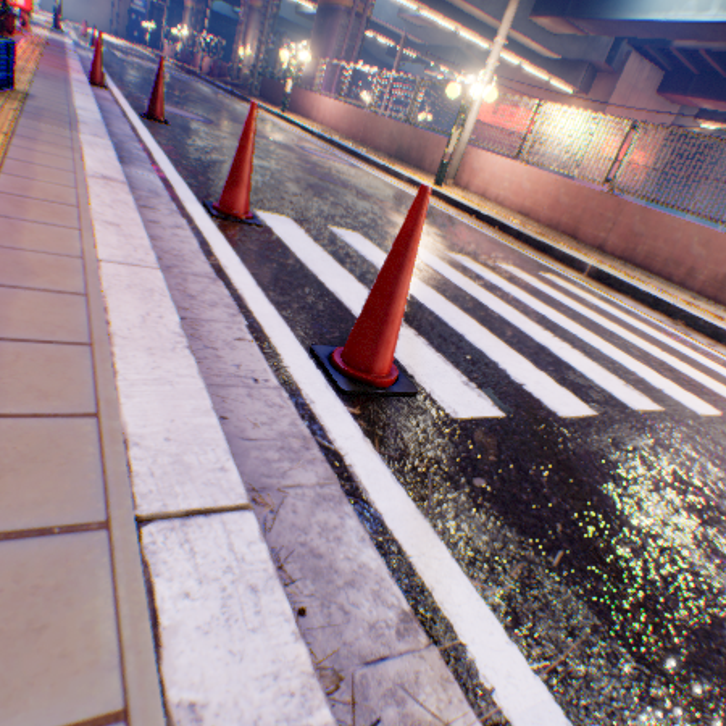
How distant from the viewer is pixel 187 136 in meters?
7.48

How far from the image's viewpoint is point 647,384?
141 inches

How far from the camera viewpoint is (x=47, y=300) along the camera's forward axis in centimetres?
163

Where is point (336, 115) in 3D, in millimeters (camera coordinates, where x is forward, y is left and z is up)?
(19051, 936, 9069)

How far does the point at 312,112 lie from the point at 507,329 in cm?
2001

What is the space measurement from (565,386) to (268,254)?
2.12 meters

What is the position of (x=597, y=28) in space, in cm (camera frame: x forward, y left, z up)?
(2357, -1093, 1553)

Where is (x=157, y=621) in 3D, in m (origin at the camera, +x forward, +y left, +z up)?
(0.83, 0.32, -0.41)

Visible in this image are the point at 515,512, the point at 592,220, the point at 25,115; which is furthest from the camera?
the point at 592,220

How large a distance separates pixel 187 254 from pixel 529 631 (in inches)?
102

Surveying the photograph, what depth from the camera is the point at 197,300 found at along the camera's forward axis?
97.2 inches

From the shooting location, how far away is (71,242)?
2.10m

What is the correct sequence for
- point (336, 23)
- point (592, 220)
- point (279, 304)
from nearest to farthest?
point (279, 304) → point (592, 220) → point (336, 23)

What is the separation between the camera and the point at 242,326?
2.38 meters

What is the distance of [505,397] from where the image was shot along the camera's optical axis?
8.53 ft

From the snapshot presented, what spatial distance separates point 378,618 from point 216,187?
15.1 ft

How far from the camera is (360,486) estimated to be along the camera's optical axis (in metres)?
1.62

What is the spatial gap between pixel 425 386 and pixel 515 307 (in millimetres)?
2341

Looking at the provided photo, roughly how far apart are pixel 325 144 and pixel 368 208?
365 inches

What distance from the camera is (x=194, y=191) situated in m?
4.55

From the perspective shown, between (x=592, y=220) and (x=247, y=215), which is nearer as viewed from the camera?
(x=247, y=215)

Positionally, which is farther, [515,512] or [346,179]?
[346,179]
